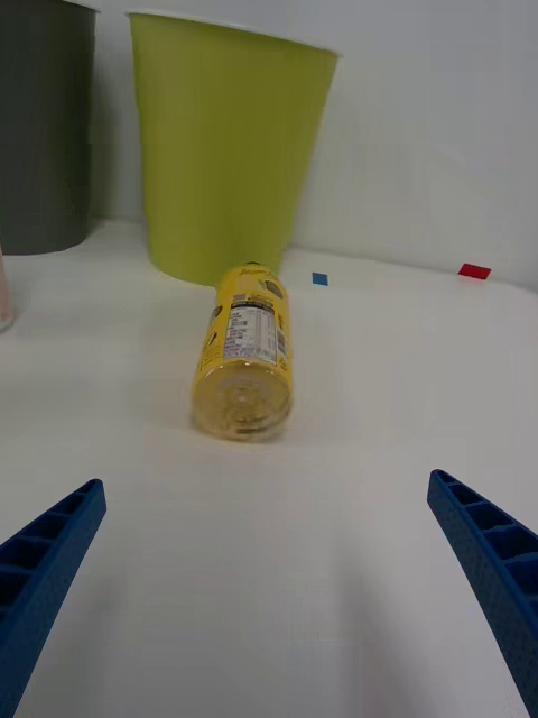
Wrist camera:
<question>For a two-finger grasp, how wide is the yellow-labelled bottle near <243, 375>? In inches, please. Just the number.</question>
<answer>2.2</answer>
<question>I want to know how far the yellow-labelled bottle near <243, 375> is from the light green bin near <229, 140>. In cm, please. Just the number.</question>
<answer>24.7</answer>
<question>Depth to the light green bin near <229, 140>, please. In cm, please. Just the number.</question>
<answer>39.3</answer>
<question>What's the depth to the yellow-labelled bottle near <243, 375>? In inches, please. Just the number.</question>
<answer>10.1</answer>
